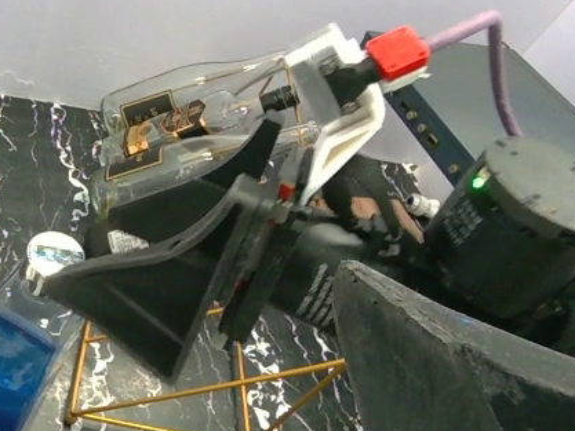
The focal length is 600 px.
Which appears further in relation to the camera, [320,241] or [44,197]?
[44,197]

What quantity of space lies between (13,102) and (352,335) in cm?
83.8

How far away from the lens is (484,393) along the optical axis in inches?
3.53

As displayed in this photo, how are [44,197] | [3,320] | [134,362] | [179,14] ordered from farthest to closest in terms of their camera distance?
1. [179,14]
2. [44,197]
3. [134,362]
4. [3,320]

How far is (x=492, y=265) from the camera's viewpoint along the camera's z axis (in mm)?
246

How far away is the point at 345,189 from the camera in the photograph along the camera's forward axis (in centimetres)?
28.5

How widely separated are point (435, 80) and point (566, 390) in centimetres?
76.8

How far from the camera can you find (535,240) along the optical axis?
0.768 ft

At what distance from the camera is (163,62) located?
2.984 ft

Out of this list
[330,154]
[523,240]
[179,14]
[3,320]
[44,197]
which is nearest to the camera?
[523,240]

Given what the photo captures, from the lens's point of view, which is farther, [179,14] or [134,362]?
[179,14]

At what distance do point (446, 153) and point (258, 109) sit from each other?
230mm

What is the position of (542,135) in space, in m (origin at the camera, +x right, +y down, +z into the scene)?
(0.309, -0.100, 0.814)

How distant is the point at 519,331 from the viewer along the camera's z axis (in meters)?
0.27

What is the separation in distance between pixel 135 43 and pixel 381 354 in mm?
830

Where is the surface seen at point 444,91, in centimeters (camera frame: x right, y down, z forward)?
(19.0, -15.5, 79.2)

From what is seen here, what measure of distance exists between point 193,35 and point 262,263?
713 mm

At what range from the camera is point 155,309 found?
0.861 ft

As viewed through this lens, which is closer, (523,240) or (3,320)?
(523,240)

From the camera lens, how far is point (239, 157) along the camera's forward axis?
33.8cm

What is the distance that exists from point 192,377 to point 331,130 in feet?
1.64

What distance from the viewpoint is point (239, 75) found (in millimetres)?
824

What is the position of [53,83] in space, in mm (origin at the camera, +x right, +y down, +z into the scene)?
(-357, -203, 861)
